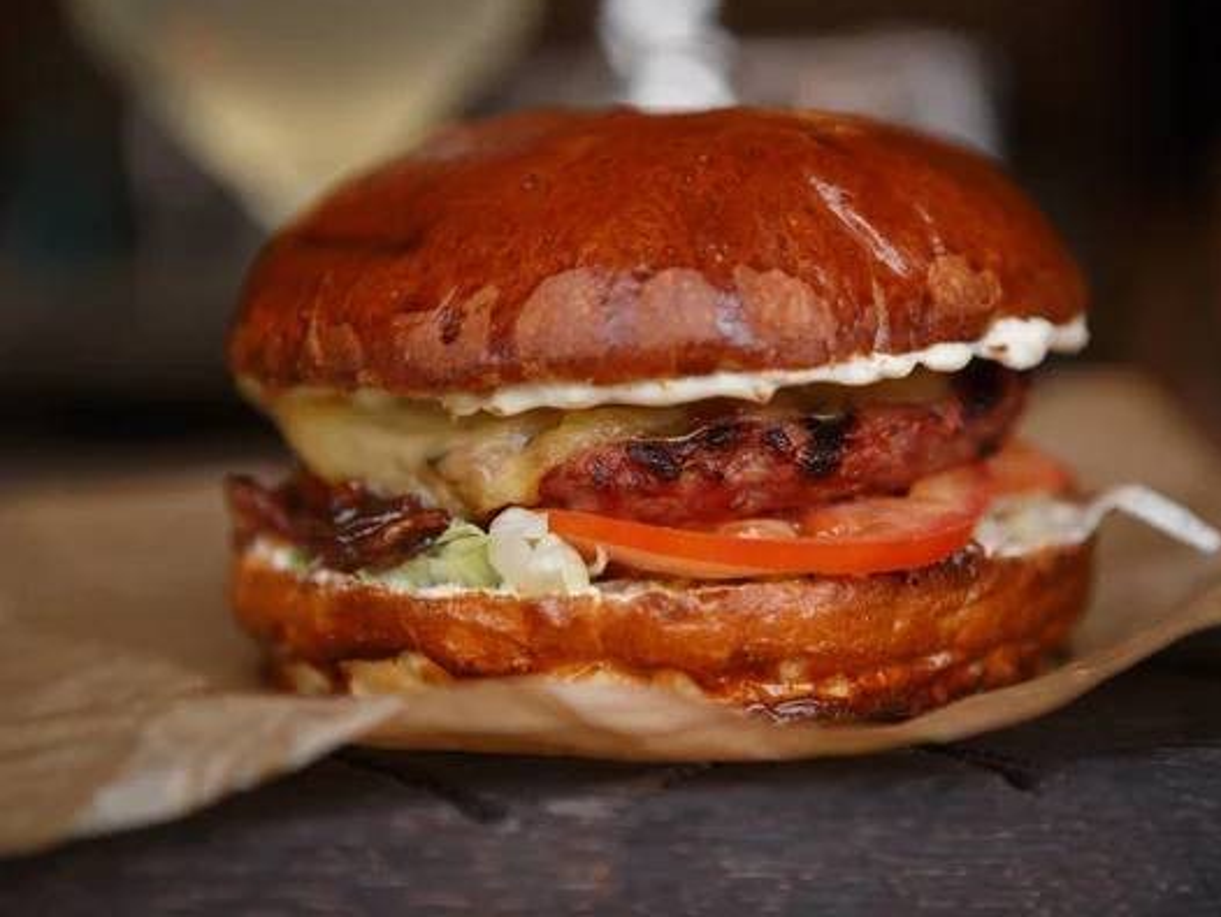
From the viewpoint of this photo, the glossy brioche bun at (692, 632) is 30.9 centimetres away.
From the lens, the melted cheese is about 31.9 centimetres away.
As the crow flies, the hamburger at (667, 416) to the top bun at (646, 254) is 2.3 centimetres.
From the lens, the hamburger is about 31.7 centimetres away.
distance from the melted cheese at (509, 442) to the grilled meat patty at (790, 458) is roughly 3.6 centimetres
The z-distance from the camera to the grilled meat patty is 31.6 centimetres.
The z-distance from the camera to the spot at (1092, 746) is 29.8 centimetres.
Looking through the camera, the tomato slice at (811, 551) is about 31.0 centimetres away.
